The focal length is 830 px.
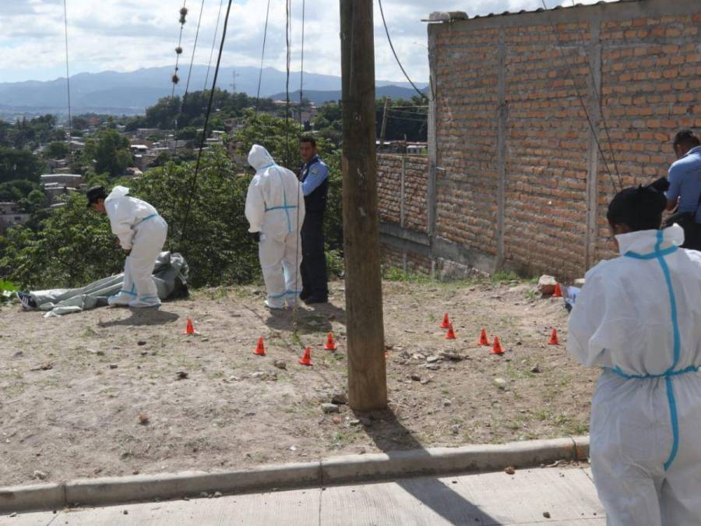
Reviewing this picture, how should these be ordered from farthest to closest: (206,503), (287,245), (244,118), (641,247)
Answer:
(244,118)
(287,245)
(206,503)
(641,247)

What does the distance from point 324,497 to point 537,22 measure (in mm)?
8522

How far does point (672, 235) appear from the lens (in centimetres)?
352

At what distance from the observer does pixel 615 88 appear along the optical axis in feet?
33.7

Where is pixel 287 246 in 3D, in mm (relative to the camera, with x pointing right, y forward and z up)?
(-732, 9719, 191)

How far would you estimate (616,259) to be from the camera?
3.54 metres

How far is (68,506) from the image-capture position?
531cm

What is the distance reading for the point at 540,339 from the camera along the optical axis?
8312mm

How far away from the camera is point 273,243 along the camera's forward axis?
377 inches

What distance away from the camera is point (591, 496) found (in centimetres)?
504

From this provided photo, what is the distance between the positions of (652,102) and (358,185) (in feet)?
17.7

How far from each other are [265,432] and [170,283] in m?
5.02

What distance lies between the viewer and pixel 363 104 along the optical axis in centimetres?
580

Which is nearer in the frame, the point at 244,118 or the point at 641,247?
the point at 641,247

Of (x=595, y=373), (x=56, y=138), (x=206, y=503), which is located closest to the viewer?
(x=206, y=503)

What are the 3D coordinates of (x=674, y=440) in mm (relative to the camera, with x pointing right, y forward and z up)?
(1318, 3381, -721)

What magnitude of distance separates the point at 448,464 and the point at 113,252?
17.8 m

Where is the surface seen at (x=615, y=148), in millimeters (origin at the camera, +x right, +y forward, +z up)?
(3296, 10344, 1423)

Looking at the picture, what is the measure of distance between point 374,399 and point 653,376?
120 inches

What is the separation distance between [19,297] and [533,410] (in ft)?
24.0

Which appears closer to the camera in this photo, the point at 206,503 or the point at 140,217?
the point at 206,503

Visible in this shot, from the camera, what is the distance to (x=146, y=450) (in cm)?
578

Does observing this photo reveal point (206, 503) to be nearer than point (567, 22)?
Yes
